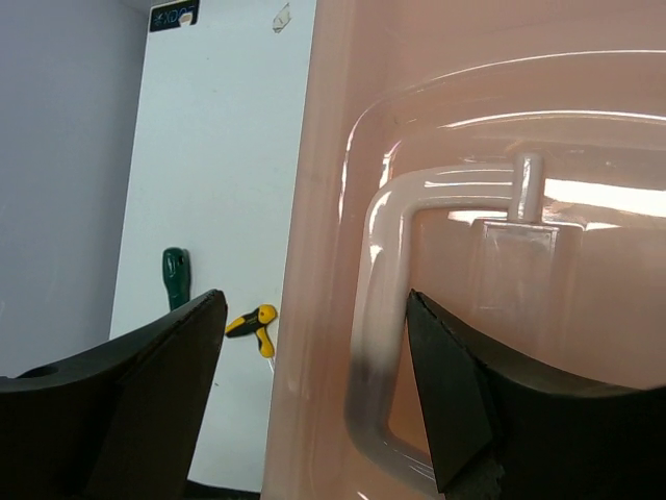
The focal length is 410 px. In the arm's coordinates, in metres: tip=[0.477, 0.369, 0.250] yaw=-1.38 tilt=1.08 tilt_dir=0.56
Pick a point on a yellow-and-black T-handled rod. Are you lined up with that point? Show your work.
Yellow-and-black T-handled rod: at (251, 323)
Spot straight below the gripper: (477, 295)
Error right in the image: about -0.250 m
Error up in the image: about -0.037 m
Image right, in the arm's axes = (cos(yaw), sin(yaw)) = (cos(-1.38), sin(-1.38)) = (0.190, -0.982)
Image up, in the arm's axes = (-sin(yaw), cos(yaw)) = (0.982, 0.190)
Move = error right * image right + error up * image up = -0.250 * (0.190, -0.982) + (-0.037) * (0.982, 0.190) = (-0.084, 0.238) m
Target = tip + move = (0.477, 0.369) + (-0.084, 0.238) = (0.393, 0.607) m
Length of the move = sqrt((-0.084)^2 + 0.238^2) = 0.252 m
Lined up (within 0.02 m)? 0.252 >= 0.02, so no
